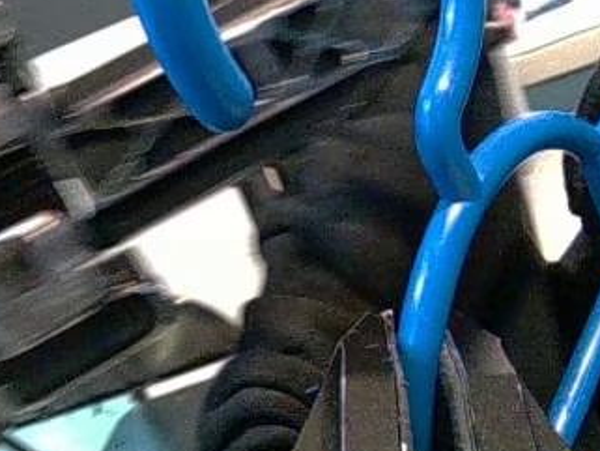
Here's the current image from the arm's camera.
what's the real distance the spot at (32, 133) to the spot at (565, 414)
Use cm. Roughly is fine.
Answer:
10
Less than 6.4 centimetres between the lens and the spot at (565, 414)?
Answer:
no
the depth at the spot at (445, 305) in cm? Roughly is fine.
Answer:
9
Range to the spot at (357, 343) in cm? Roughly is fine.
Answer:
9
